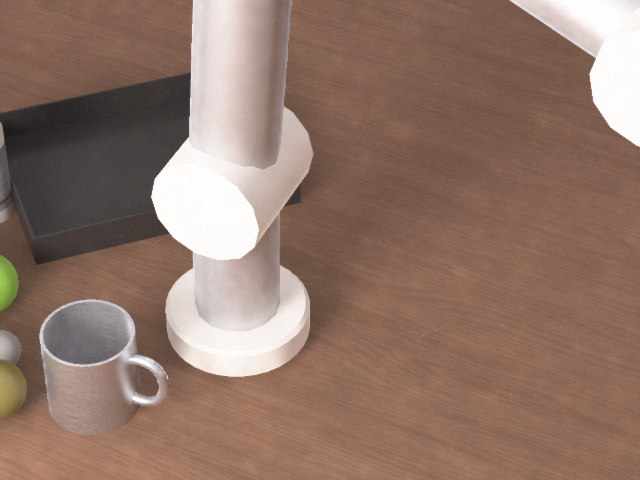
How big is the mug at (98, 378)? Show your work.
Actual size ≈ 12.5 cm
Opposite edges: (58, 308), (125, 423)
Size in the image = √((125 - 58)² + (423 - 308)²) = 133 px
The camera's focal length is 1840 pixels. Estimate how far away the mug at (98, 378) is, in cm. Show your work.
Distance from the camera = focal length · actual size / size in the image = 1840 · 12.5 / 133 = 172.9 cm
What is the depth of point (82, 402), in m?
1.68
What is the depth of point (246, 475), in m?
1.67
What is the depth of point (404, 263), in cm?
188.3
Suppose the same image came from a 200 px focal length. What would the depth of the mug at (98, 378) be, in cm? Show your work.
Distance from the camera = focal length · actual size / size in the image = 200 · 12.5 / 133 = 18.8 cm
